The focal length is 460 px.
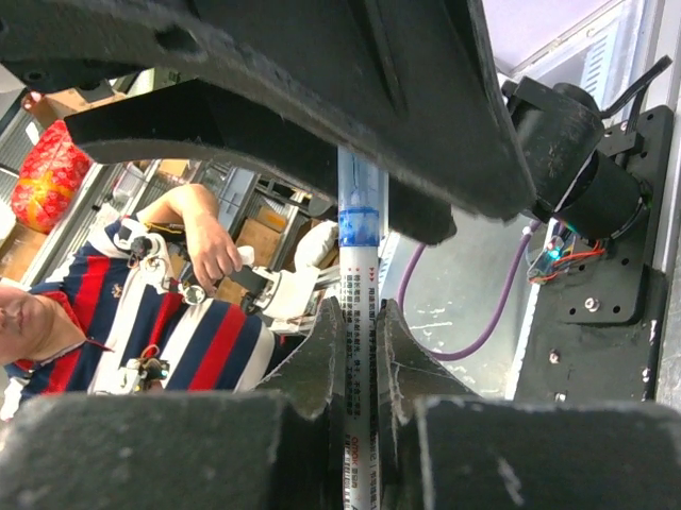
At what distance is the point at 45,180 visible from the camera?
9.796ft

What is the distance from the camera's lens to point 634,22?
466 mm

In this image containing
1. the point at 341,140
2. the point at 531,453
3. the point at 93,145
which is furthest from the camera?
the point at 93,145

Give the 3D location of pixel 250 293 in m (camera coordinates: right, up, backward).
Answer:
(-0.195, -0.085, -1.027)

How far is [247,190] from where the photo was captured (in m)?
3.656

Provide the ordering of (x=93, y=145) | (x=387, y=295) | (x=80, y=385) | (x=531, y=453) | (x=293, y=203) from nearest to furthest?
(x=531, y=453), (x=93, y=145), (x=387, y=295), (x=80, y=385), (x=293, y=203)

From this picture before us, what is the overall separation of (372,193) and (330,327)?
4.1 centimetres

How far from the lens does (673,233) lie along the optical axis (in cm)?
32.5

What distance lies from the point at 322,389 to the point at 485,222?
0.516 metres

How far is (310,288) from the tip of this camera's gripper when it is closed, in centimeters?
86.9

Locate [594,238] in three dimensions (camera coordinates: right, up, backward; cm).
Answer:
(20.8, 1.4, -36.3)

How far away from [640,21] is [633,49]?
38 millimetres

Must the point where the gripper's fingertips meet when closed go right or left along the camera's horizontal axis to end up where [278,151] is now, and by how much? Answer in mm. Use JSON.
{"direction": "left", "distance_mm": 27}

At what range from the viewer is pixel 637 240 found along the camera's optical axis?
33.7 centimetres

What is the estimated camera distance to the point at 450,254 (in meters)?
0.598

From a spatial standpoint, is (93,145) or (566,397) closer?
(93,145)

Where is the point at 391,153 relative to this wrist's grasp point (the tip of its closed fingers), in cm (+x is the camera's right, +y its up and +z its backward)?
(0.3, 3.9, 5.2)

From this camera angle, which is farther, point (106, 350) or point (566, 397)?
point (106, 350)

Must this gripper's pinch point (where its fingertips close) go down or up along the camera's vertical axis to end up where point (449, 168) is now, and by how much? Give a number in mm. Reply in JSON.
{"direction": "up", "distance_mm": 36}

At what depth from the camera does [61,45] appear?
0.296ft

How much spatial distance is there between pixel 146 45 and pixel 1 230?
3.797 metres

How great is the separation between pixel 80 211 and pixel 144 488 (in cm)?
362.9

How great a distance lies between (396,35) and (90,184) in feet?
11.771

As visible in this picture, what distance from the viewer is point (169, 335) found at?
3.362 feet

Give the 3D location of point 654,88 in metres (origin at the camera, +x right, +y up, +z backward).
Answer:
(0.288, 0.153, -0.400)

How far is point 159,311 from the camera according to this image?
1.002 m

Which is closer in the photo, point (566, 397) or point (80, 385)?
point (566, 397)
